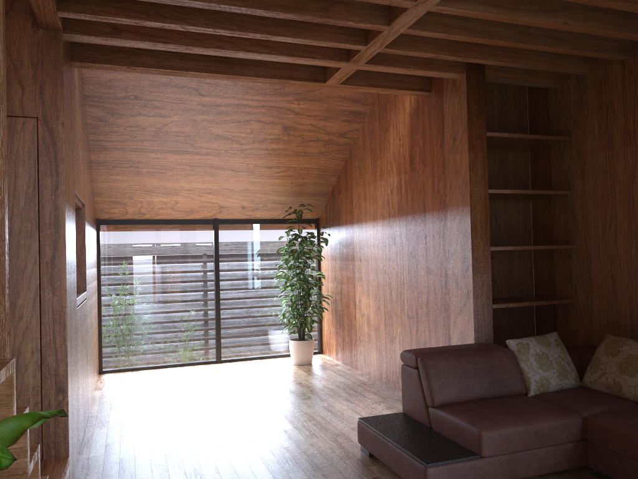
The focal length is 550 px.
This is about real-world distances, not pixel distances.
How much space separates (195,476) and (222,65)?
2421 millimetres

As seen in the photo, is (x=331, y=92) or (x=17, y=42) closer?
(x=17, y=42)

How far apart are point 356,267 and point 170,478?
291 cm

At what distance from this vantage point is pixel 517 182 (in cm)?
422

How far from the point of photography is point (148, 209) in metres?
5.62

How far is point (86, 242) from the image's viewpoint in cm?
413

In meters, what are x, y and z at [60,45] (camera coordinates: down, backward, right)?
(-0.99, -2.77, -1.34)

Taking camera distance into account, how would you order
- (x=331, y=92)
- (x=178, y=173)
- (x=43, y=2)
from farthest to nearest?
(x=178, y=173) > (x=331, y=92) > (x=43, y=2)

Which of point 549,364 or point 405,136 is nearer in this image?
point 549,364

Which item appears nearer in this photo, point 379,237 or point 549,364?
point 549,364

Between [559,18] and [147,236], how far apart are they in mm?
4381

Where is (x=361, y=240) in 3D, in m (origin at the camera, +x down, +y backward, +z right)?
(-0.02, -5.26, 0.31)

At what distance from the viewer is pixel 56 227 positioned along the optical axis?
8.98 feet

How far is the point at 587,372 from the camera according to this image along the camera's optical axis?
10.7 ft

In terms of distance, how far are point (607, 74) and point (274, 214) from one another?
142 inches

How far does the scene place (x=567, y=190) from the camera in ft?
12.8

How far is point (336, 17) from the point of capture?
2.73m

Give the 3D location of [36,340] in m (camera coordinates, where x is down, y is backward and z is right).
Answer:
(0.48, -2.69, -1.42)

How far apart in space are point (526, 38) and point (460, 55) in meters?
0.38

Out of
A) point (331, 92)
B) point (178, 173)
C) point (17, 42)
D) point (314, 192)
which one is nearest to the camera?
point (17, 42)

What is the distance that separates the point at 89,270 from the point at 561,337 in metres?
3.65

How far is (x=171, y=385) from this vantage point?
16.3 feet

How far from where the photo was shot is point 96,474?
2939mm
